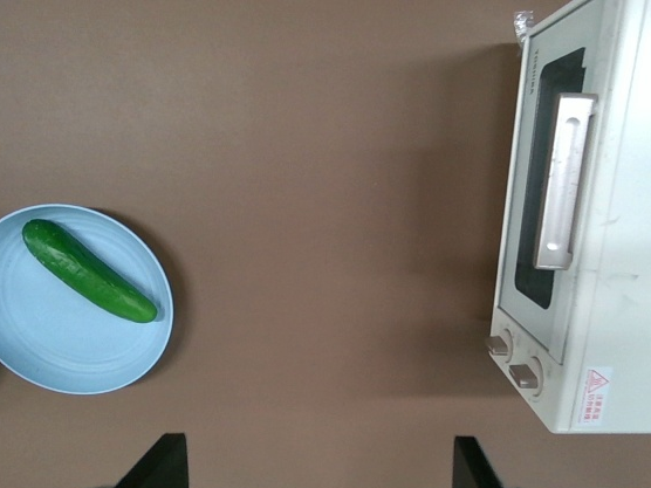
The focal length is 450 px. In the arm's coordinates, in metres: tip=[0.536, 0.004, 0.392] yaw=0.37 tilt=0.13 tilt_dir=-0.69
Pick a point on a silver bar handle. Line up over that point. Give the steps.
Silver bar handle: pixel (575, 108)
Where the gripper would land: (330, 248)
Offset right in the image: about 0.185 m
Offset up in the image: about 0.131 m
Image right, in the arm's axes = (cos(yaw), sin(yaw)) = (cos(0.37), sin(0.37)) = (0.932, 0.362)
Image up, in the arm's axes = (-sin(yaw), cos(yaw)) = (-0.362, 0.932)
Move = offset right * image right + offset up * image up = 0.185 * (0.932, 0.362) + 0.131 * (-0.362, 0.932) = (0.125, 0.189) m
New position = tip + move = (0.536, 0.004) + (0.125, 0.189) = (0.661, 0.193) m
Distance to move = sqrt(0.125^2 + 0.189^2) = 0.227 m
Already lined up (within 0.02 m)? 0.227 >= 0.02, so no
